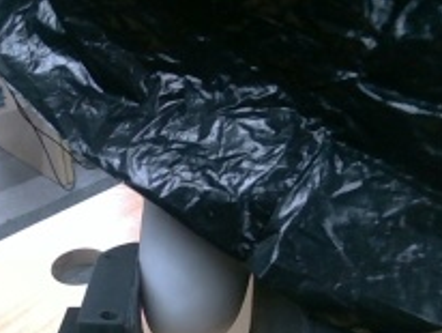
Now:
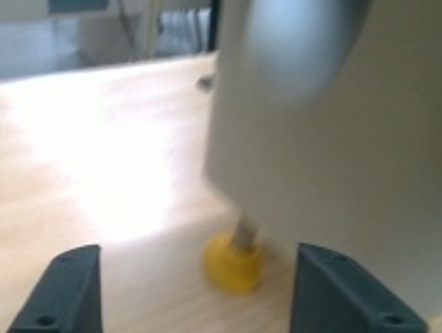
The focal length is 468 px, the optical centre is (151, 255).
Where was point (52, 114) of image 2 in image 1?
out of view
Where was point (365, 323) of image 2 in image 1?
on the gripper
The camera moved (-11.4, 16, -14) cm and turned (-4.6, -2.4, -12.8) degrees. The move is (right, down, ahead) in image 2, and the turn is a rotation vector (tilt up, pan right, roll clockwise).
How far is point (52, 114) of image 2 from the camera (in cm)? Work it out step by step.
Same point in image 1: out of view, so can't triangulate
Depth by eye: about 44.1 cm
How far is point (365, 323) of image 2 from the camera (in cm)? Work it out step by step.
Same point in image 1: it moves with the camera, so can't triangulate
Depth by eye: about 7.4 cm
